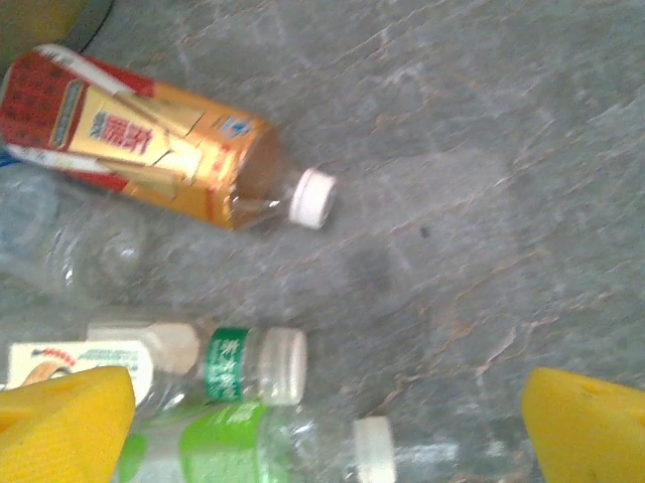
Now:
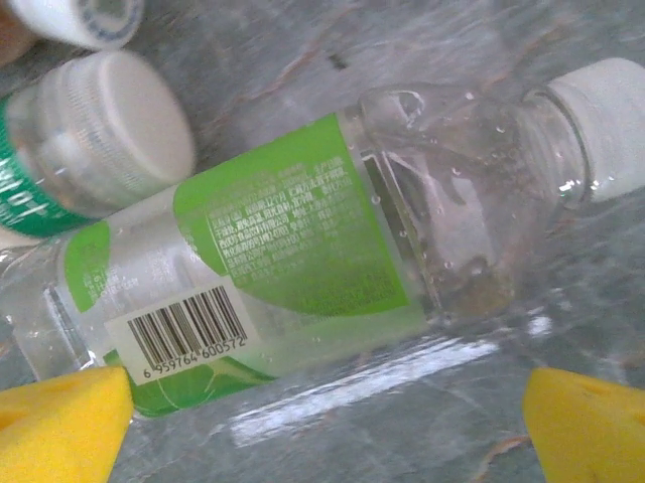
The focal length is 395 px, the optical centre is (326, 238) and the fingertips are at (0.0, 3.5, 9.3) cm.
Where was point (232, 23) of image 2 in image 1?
[375, 194]
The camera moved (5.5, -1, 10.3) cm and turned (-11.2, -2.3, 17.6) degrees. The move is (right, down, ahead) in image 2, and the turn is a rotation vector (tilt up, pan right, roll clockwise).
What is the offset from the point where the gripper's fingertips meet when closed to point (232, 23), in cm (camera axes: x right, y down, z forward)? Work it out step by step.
In image 1: (375, 194)
Lens distortion: small
Corrected for the turn = (375, 194) rotated by (11.2, 2.3, -17.6) degrees = (365, 98)
Shift in x = 365 - 232 = 133 px
Pixels from centre = 365 - 326 = 39 px
Depth = (focal length * move right - pixels from centre * move ahead) / shift = (395 * 5.5 - 39 * 10.3) / 133 = (2172.5 - 401.7) / 133 = 1770.8 / 133 = 13.3 cm
Right of the camera = (x - centre x) * depth / focal length = (232 - 326) * 13.3 / 395 = -3.2 cm
Down from the camera = (y - centre y) * depth / focal length = (23 - 238) * 13.3 / 395 = -7.2 cm
From the fingertips = (right, down, depth) - fingertips = (-3.2, -7.2, 13.3) - (0.0, 3.5, 9.3) = (-3.2, -10.7, 4.0) cm
Between the fingers? no
